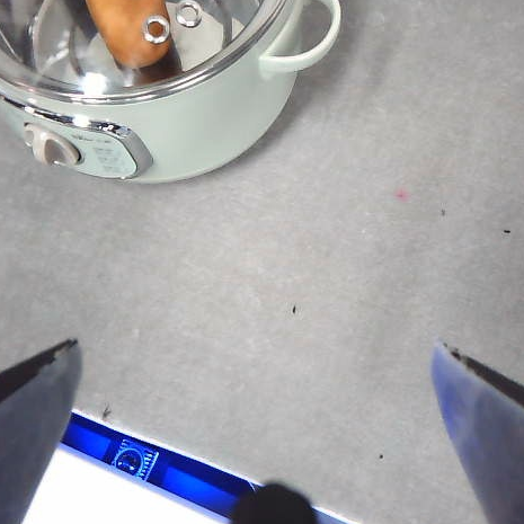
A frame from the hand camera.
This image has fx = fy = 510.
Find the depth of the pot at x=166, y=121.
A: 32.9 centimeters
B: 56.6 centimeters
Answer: A
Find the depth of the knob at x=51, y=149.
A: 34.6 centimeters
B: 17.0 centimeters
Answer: A
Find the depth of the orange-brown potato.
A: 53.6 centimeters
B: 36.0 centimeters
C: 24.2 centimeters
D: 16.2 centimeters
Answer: B
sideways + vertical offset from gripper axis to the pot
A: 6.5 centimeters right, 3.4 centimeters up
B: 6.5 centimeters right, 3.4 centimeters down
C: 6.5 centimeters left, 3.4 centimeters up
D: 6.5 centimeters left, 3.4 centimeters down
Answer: C
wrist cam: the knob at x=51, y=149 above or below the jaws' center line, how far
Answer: 1.4 centimeters up
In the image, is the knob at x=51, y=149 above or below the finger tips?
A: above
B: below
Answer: A
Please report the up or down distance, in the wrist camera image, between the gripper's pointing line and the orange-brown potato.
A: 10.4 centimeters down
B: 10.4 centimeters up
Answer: B
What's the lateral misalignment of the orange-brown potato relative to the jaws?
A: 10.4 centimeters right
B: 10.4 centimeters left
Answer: B
